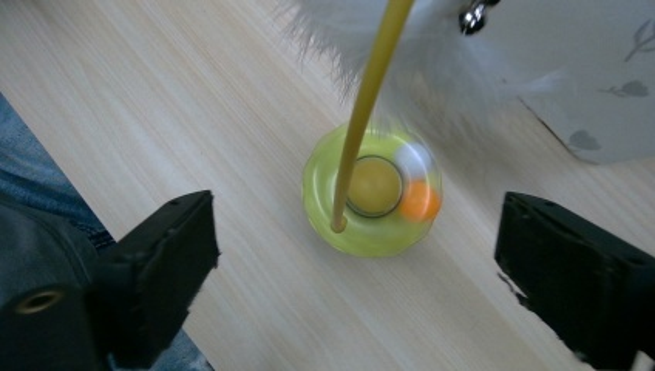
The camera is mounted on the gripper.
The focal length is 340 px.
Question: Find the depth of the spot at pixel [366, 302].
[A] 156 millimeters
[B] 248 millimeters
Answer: [B]

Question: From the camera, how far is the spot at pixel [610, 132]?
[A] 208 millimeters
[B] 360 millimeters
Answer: [A]

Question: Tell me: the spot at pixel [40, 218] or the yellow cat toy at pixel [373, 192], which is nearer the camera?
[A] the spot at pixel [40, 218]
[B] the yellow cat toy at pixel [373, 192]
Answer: [B]

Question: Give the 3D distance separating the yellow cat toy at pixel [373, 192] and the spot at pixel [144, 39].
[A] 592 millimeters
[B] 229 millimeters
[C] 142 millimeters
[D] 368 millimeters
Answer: [B]

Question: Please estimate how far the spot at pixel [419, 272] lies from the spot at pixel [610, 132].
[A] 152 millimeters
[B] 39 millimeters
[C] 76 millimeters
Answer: [A]

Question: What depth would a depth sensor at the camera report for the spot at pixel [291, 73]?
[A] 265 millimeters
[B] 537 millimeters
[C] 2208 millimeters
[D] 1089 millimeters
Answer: [A]

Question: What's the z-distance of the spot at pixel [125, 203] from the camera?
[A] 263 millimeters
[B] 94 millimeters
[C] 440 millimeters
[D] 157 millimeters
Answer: [A]

